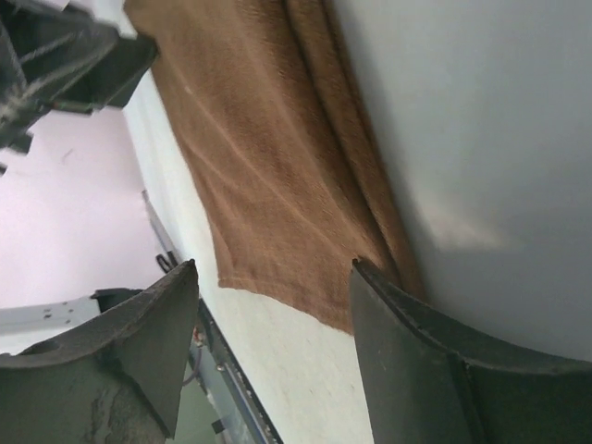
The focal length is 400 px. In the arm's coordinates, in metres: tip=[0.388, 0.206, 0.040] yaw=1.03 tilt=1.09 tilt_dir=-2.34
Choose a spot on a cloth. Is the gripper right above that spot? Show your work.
Cloth: at (259, 117)
Going straight down, the gripper lands at: (334, 244)
Offset right in the image ~ -0.062 m
Offset up in the image ~ 0.028 m
Image right, in the arm's axes = (cos(yaw), sin(yaw)) = (cos(1.03), sin(1.03)) = (0.515, 0.857)
Image up, in the arm's axes = (-sin(yaw), cos(yaw)) = (-0.857, 0.515)
Move = offset right * image right + offset up * image up = -0.062 * (0.515, 0.857) + 0.028 * (-0.857, 0.515) = (-0.056, -0.039) m
Goal = tip + move = (0.388, 0.206) + (-0.056, -0.039) = (0.332, 0.167) m
Length of the move = sqrt((-0.056)**2 + (-0.039)**2) = 0.068 m
Lined up (within 0.02 m)? 0.068 >= 0.02, so no
